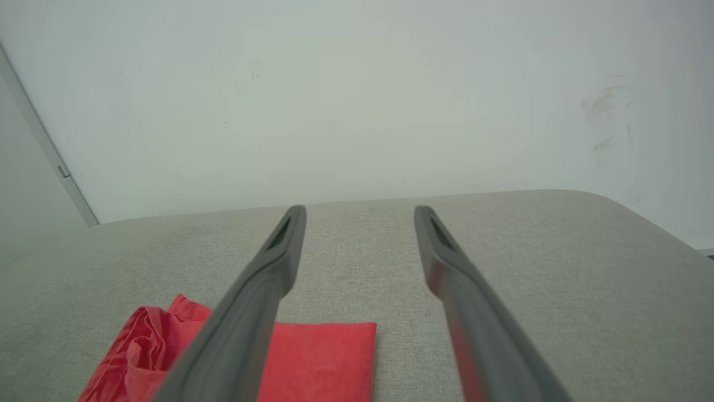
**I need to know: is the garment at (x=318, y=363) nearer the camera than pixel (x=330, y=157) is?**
yes

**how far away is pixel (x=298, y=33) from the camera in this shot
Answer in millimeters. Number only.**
571

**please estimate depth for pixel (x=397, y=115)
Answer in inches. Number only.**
24

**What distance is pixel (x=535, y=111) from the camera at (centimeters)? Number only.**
58

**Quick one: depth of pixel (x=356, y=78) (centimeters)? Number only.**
59

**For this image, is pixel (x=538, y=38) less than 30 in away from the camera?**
yes

